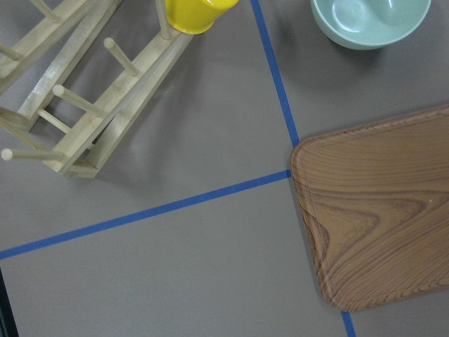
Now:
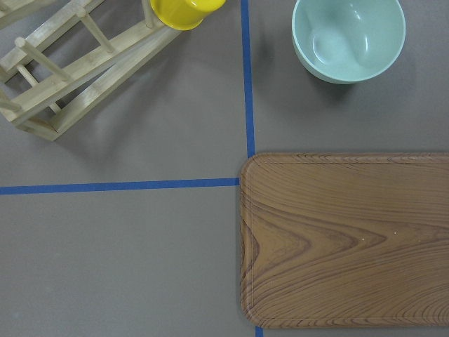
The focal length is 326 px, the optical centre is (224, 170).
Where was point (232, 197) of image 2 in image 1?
[287, 190]
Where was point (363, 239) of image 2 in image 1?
[430, 200]
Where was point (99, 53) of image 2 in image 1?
[124, 79]
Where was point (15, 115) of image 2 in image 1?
[60, 164]
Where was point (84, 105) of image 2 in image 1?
[117, 135]
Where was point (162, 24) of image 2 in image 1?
[177, 32]
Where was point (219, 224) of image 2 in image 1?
[281, 220]
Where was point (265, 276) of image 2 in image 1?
[341, 261]
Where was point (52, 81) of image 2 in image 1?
[86, 119]
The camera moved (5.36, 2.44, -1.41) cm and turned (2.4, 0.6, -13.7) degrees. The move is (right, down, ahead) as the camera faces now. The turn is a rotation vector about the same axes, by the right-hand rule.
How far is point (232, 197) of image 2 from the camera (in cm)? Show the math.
In image 1: (287, 190)
Lens distortion: small
Corrected for the turn = (287, 190) rotated by (-2.4, -0.6, 13.7) degrees = (276, 218)
Parallax in x = 276 - 232 = 44 px
Pixels from centre = 276 - 224 = 52 px
Depth = (focal length * move right - pixels from centre * move ahead) / parallax = (326 * 5.36 - 52 * (-1.41)) / 44 = (1747.36 - (-73.32)) / 44 = 1820.68 / 44 = 41.4 cm
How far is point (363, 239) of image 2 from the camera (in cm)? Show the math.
In image 1: (430, 200)
Lens distortion: small
Corrected for the turn = (430, 200) rotated by (-2.4, -0.6, 13.7) degrees = (412, 261)
Parallax in x = 412 - 363 = 49 px
Pixels from centre = 412 - 224 = 188 px
Depth = (focal length * move right - pixels from centre * move ahead) / parallax = (326 * 5.36 - 188 * (-1.41)) / 49 = (1747.36 - (-265.08)) / 49 = 2012.44 / 49 = 41.1 cm
